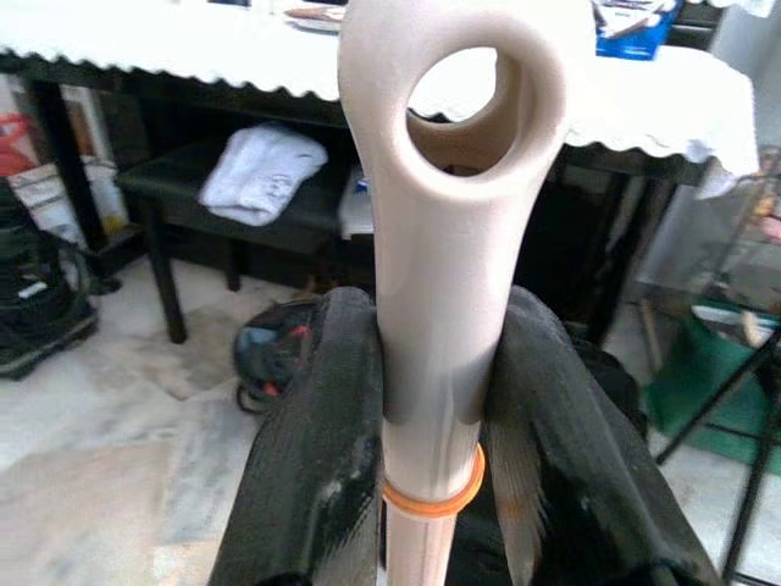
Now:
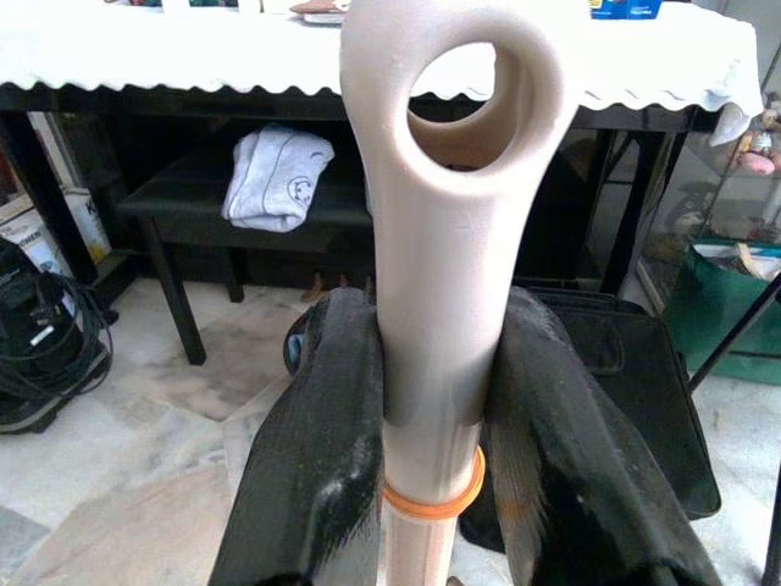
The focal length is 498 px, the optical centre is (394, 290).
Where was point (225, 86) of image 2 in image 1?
[220, 79]
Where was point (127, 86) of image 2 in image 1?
[135, 69]
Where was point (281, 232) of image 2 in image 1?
[252, 225]
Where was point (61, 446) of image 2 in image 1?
[31, 396]
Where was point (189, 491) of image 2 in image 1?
[131, 461]
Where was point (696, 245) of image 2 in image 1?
[696, 306]
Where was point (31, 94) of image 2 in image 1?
[56, 67]
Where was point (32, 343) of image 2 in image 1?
[20, 295]
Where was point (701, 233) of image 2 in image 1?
[707, 295]
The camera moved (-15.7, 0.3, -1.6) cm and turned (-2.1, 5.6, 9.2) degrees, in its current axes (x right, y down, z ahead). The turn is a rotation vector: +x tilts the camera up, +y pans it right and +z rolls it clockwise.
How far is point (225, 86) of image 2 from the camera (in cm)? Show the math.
In image 1: (220, 79)
Lens distortion: small
Without the rotation = (220, 79) rotated by (2.1, -5.6, -9.2) degrees = (125, 84)
Parallax in x = 125 - 225 = -100 px
Pixels from centre = 125 - 394 = -269 px
Depth = (focal length * move right - pixels from centre * move ahead) / parallax = (498 * (-15.7) - (-269) * (-1.6)) / (-100) = (-7818.6 - 430.4) / (-100) = -8249 / (-100) = 82.5 cm
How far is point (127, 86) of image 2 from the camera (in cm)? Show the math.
In image 1: (135, 69)
Lens distortion: small
Without the rotation = (135, 69) rotated by (2.1, -5.6, -9.2) degrees = (28, 84)
Parallax in x = 28 - 127 = -99 px
Pixels from centre = 28 - 394 = -366 px
Depth = (focal length * move right - pixels from centre * move ahead) / parallax = (498 * (-15.7) - (-366) * (-1.6)) / (-99) = (-7818.6 - 585.6) / (-99) = -8404.2 / (-99) = 84.9 cm
